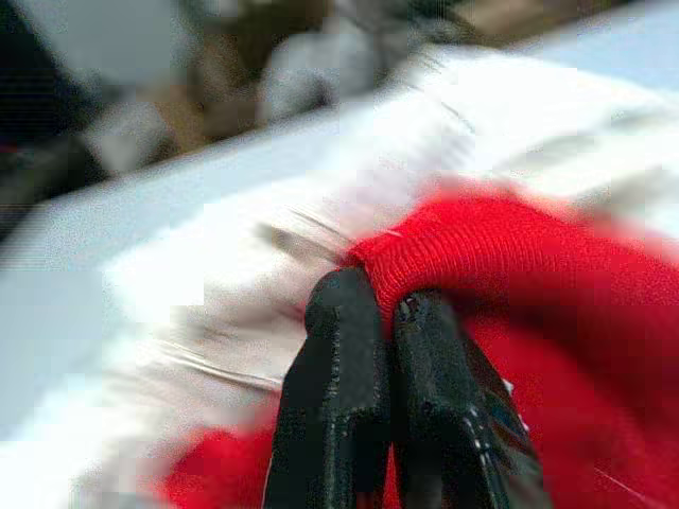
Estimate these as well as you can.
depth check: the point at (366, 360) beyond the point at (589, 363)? no
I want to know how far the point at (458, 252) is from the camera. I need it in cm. approx. 8.3 centimeters
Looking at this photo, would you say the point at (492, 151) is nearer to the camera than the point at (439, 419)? no
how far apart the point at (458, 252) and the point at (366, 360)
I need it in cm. approx. 3.0 centimeters
